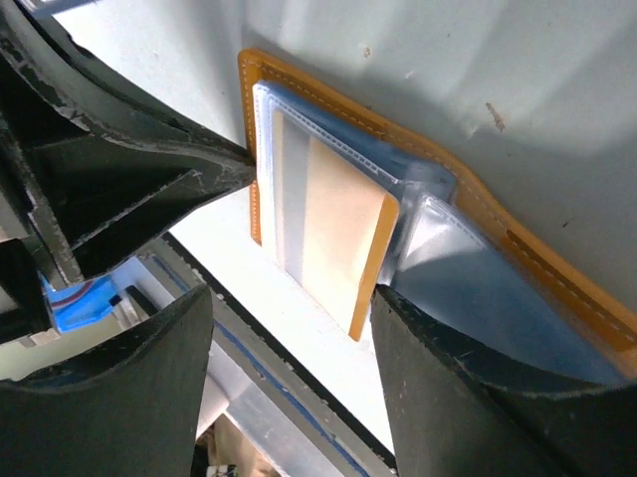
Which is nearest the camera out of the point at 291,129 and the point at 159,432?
The point at 159,432
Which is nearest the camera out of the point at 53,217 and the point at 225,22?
The point at 53,217
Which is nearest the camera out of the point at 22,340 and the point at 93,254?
The point at 22,340
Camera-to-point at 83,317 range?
Approx. 72.0 centimetres
